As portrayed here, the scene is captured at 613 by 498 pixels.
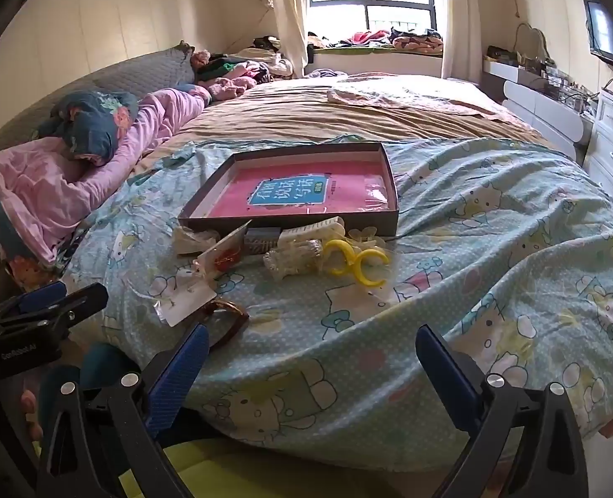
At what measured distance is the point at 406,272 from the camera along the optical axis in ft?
0.835

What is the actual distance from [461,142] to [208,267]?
0.533m

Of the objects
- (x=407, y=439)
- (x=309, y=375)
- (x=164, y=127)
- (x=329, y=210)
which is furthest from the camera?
(x=164, y=127)

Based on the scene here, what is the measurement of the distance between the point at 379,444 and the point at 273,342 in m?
0.130

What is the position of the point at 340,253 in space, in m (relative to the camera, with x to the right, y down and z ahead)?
(0.034, 0.005, 0.259)

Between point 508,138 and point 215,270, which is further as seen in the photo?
point 508,138

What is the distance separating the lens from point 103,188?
54.1 cm

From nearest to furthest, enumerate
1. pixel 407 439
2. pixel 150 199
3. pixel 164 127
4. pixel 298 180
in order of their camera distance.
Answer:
1. pixel 407 439
2. pixel 298 180
3. pixel 150 199
4. pixel 164 127

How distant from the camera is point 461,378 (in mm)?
67

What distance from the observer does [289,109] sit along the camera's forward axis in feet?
2.798

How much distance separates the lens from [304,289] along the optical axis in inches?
10.17

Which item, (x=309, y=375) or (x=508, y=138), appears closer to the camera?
(x=309, y=375)

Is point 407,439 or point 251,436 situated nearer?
point 407,439

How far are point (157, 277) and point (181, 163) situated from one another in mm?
469

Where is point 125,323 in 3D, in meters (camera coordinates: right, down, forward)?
(-0.244, 0.098, 0.270)

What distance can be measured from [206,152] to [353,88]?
2.722ft

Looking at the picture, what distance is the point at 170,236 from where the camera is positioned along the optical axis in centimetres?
37.1

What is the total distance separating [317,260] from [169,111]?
1.110 metres

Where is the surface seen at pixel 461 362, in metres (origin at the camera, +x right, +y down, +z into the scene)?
(0.056, 0.041, 0.074)

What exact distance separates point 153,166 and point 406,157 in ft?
2.205

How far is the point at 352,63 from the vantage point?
2.239 metres

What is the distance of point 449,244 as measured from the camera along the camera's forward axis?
0.896ft

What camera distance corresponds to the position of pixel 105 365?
241 mm
